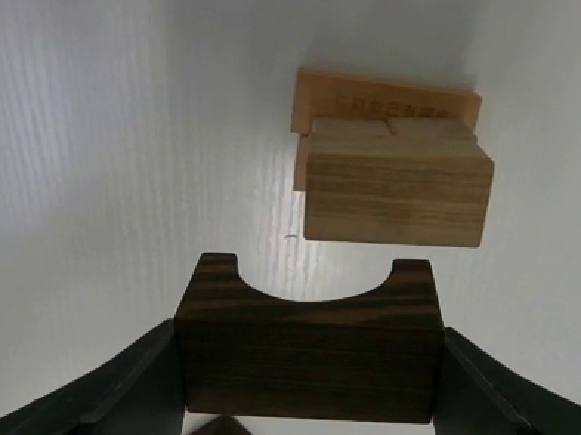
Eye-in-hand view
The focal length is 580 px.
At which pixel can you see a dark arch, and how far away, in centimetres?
(309, 357), 13 cm

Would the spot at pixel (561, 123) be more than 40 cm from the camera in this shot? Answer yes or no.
No

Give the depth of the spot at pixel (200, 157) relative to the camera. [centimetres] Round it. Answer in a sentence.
It's roughly 26 cm from the lens.

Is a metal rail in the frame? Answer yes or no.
No

